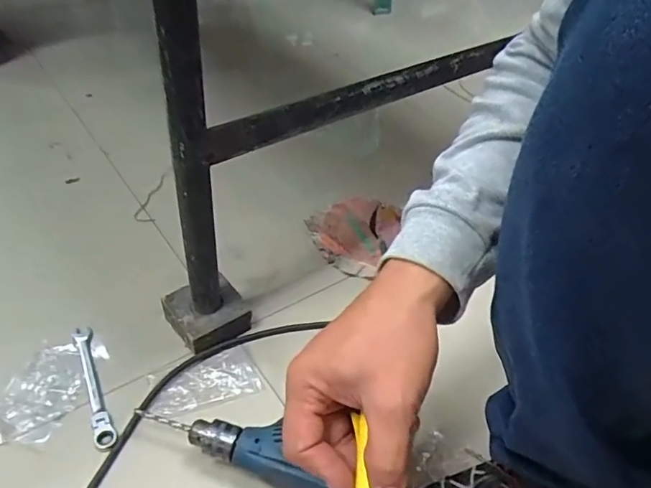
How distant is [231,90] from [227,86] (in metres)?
0.02

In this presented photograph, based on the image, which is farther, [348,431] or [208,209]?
[208,209]

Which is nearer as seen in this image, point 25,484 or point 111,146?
point 25,484

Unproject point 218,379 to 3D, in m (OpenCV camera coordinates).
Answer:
(-0.117, 0.148, 0.563)

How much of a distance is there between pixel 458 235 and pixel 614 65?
0.456ft

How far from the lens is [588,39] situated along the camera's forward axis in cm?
18.7

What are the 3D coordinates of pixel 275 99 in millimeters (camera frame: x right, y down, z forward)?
(-145, -420, 1493)

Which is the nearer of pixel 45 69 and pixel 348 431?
pixel 348 431

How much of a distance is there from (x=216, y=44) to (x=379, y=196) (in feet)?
1.71

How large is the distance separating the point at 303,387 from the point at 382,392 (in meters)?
0.04

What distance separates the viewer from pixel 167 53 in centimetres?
37.3

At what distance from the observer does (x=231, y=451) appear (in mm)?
474

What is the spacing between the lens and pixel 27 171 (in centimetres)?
81.0

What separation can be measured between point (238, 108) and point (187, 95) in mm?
1045

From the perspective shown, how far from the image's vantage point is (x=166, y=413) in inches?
20.89

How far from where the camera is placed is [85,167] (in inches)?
31.92

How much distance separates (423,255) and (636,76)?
0.15 m

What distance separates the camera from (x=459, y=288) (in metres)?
0.30

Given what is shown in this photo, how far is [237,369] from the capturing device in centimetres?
57.6

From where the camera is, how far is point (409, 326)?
0.28 metres

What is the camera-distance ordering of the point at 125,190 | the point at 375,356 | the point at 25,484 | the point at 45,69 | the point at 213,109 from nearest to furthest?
the point at 375,356 < the point at 25,484 < the point at 125,190 < the point at 45,69 < the point at 213,109

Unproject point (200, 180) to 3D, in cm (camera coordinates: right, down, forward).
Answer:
(-11.5, -5.8, 47.1)

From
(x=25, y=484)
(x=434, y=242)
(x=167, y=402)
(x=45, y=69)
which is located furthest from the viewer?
(x=45, y=69)
